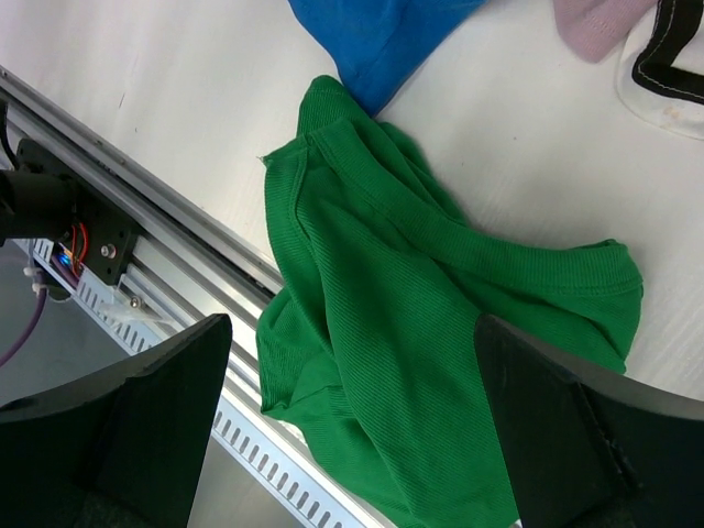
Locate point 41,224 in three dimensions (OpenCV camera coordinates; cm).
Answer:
(-29.2, -4.1, 39.4)

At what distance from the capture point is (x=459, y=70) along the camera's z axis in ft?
0.879

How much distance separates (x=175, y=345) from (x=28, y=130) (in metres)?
0.502

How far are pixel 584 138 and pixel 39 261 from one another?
538 mm

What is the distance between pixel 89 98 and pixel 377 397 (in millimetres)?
420

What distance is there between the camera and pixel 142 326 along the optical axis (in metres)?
0.406

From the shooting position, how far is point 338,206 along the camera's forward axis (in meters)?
0.220

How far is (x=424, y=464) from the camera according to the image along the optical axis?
0.205 metres

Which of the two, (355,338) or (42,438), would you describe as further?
(355,338)

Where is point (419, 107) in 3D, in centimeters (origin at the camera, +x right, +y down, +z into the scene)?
(4.1, -10.5, 28.0)

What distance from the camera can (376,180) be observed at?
230mm

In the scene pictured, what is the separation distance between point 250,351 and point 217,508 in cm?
15.3

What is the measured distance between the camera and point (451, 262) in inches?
8.92

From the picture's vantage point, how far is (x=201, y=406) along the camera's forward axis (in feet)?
0.403

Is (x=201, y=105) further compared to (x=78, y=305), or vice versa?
(x=78, y=305)

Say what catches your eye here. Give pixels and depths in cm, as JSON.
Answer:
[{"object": "aluminium rail", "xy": [166, 210], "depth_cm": 39.7}]

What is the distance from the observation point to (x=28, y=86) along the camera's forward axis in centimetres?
47.1

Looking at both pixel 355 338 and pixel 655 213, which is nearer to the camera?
pixel 355 338
